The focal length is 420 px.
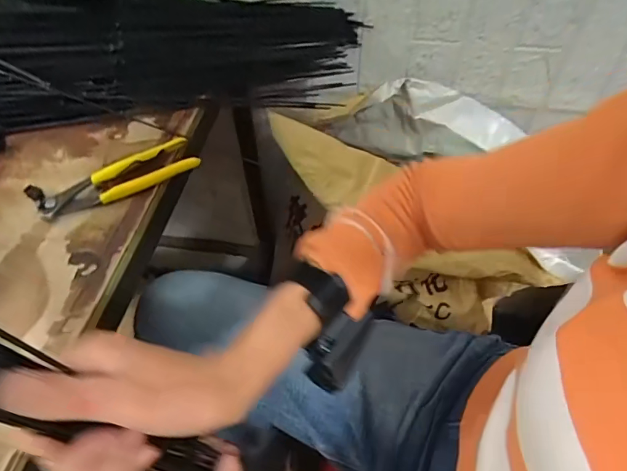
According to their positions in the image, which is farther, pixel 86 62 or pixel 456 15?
pixel 456 15

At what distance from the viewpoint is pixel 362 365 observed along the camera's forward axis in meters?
0.451

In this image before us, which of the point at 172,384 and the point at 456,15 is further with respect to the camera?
the point at 456,15

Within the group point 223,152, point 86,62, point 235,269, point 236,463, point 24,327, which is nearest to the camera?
point 236,463

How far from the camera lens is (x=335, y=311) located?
0.315 meters

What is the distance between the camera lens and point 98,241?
417 mm

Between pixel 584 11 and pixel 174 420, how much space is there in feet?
2.408

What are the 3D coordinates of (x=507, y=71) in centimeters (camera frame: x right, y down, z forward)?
(31.3, -26.5, 68.5)

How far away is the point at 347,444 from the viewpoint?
1.526 ft

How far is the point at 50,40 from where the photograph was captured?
630 mm

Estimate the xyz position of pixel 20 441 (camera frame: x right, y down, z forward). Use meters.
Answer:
(-0.134, 0.094, 0.194)

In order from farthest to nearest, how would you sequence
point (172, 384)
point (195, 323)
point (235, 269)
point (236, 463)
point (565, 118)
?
1. point (235, 269)
2. point (565, 118)
3. point (195, 323)
4. point (236, 463)
5. point (172, 384)

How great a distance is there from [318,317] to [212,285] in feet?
0.703

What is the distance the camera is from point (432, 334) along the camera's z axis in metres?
0.525

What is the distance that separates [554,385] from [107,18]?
2.132 ft

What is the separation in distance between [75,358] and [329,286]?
0.536 feet

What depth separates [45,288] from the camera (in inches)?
15.25

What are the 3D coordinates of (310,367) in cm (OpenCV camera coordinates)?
(-0.2, 10.4, 33.4)

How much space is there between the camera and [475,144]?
0.664m

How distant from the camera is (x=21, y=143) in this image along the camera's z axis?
0.504 m

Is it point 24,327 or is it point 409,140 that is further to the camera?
point 409,140

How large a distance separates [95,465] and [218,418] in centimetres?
6.4

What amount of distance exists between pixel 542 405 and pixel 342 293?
0.469 ft
